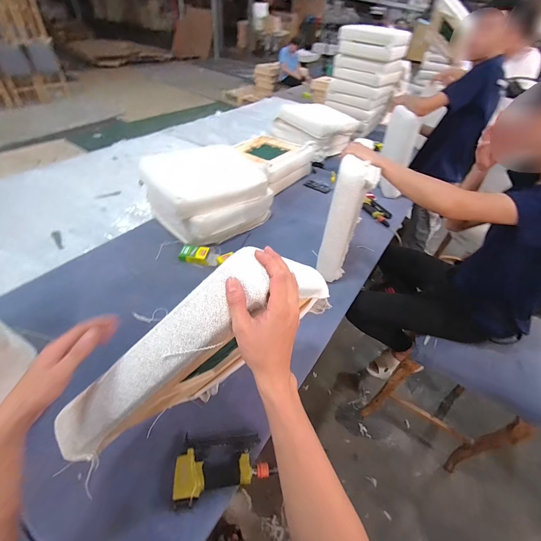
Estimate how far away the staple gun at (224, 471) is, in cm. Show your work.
Edge pixels: (171, 501), (269, 464)
True size ≈ 24.4 cm
Size in pixels = √((269 - 171)² + (501 - 464)²) = 105 px
Focal length ≈ 270 px
Distance = focal length × true size / size in pixels = 270 × 24.4 / 105 = 62.7 cm
